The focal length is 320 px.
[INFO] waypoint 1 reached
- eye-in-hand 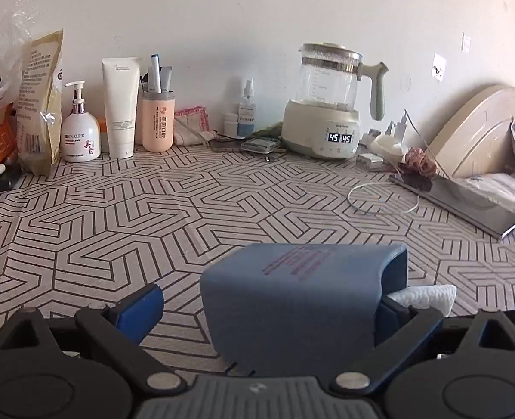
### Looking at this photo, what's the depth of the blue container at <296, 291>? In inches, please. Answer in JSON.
{"result_in": 5.3}

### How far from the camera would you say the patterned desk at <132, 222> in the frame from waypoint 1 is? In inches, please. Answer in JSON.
{"result_in": 13.4}

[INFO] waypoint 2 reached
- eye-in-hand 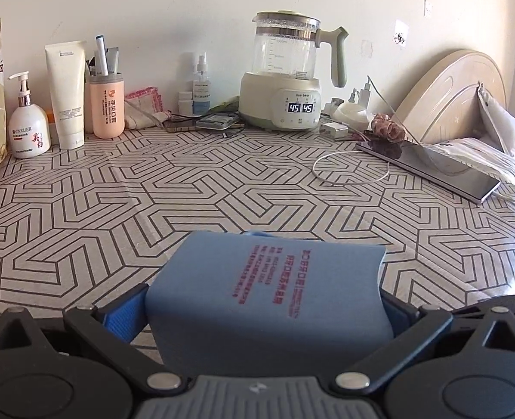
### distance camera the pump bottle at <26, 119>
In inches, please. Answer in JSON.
{"result_in": 15.8}

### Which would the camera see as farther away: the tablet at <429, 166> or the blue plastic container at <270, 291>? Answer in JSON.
{"result": "tablet"}

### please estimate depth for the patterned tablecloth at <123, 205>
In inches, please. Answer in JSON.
{"result_in": 12.5}

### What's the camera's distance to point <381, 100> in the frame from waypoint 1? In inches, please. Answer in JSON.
{"result_in": 22.8}

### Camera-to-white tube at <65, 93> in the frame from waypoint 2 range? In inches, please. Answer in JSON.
{"result_in": 16.7}

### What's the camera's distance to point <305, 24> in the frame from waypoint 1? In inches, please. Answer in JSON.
{"result_in": 27.4}

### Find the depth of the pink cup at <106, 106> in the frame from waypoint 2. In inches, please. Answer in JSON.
{"result_in": 19.0}

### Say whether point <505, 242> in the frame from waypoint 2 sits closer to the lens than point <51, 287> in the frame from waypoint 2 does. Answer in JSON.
{"result": false}

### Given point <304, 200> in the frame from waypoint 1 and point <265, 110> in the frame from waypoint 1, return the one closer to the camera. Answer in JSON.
{"result": "point <304, 200> in the frame from waypoint 1"}

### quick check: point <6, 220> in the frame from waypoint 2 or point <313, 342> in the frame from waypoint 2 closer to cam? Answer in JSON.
{"result": "point <313, 342> in the frame from waypoint 2"}

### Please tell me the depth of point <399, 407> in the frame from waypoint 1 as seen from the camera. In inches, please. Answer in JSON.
{"result_in": 1.9}

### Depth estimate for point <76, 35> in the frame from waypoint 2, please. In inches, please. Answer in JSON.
{"result_in": 18.9}

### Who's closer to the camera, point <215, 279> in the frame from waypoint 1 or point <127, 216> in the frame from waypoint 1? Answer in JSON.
{"result": "point <215, 279> in the frame from waypoint 1"}

